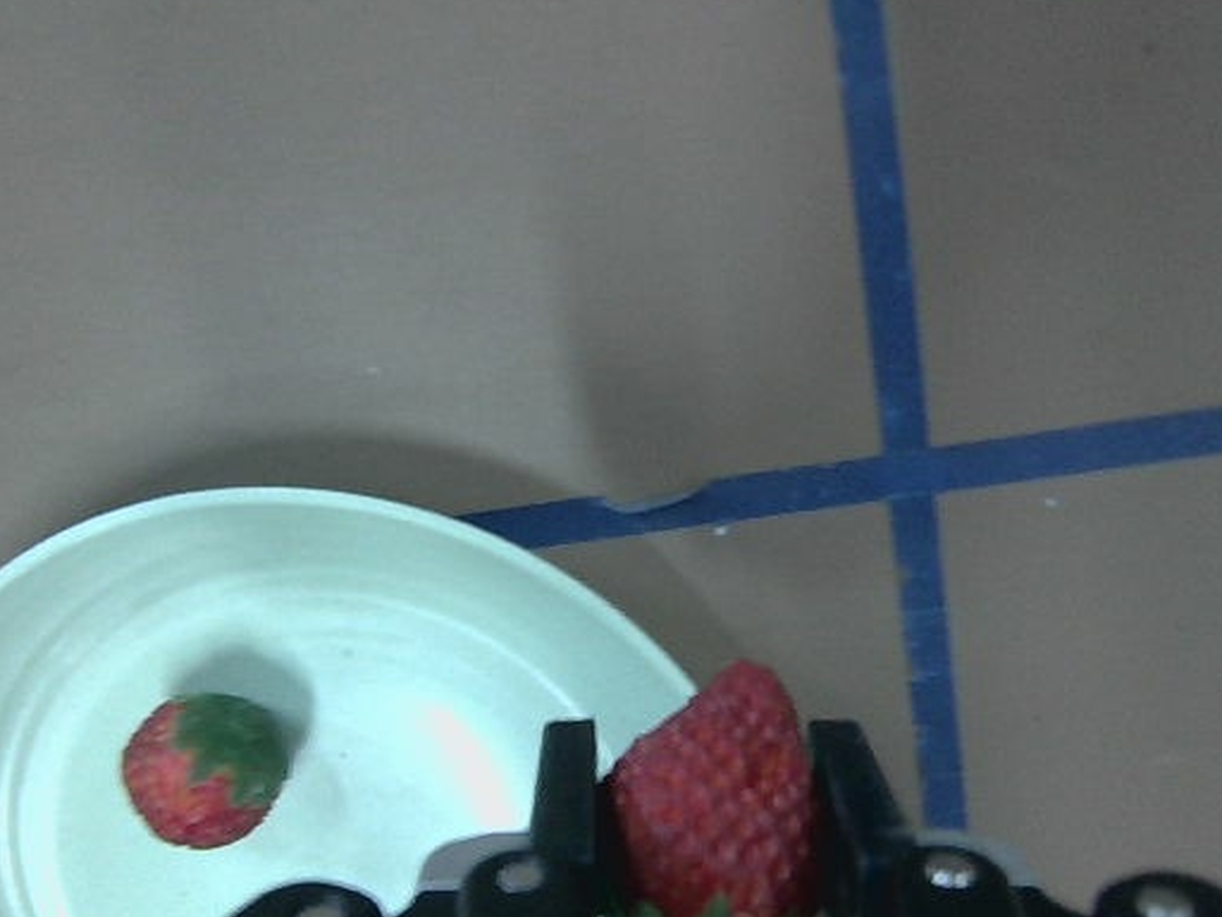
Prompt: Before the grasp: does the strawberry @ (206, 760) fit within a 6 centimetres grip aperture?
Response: Yep.

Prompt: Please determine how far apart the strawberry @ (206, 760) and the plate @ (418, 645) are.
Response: 4.7 centimetres.

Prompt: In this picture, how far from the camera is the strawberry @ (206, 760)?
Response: 22.0 centimetres.

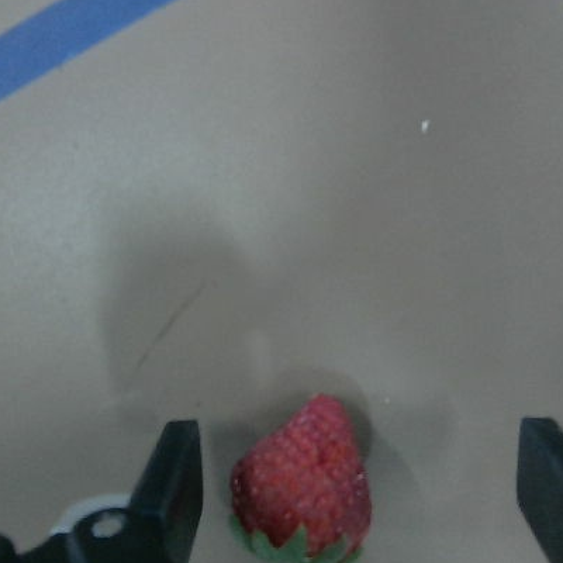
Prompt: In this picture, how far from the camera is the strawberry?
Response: 13.8 centimetres.

